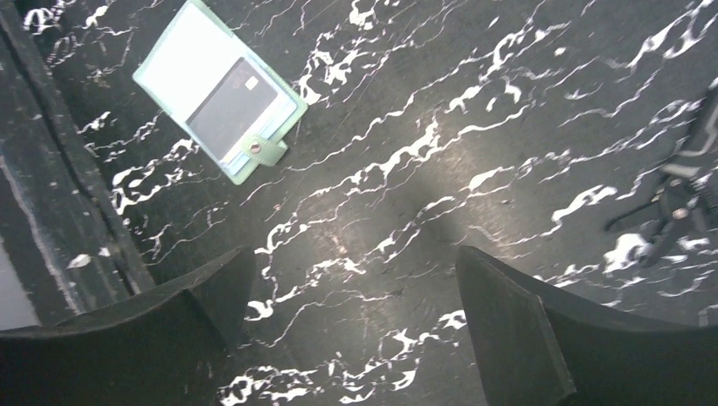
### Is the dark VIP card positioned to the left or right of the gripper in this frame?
left

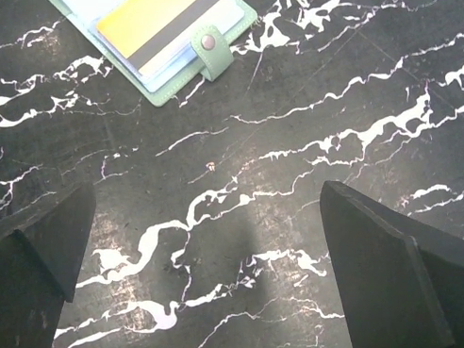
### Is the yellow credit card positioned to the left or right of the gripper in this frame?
left

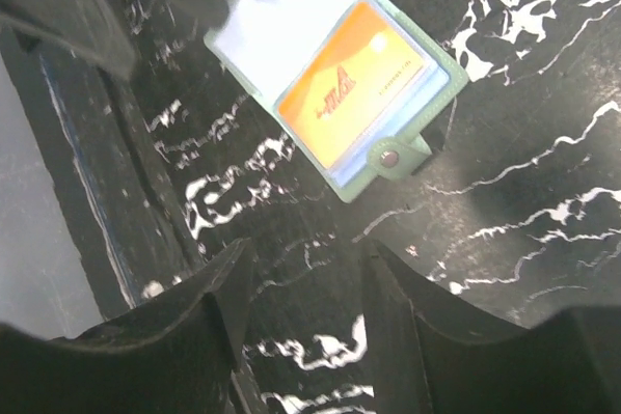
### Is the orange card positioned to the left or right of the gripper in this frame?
right

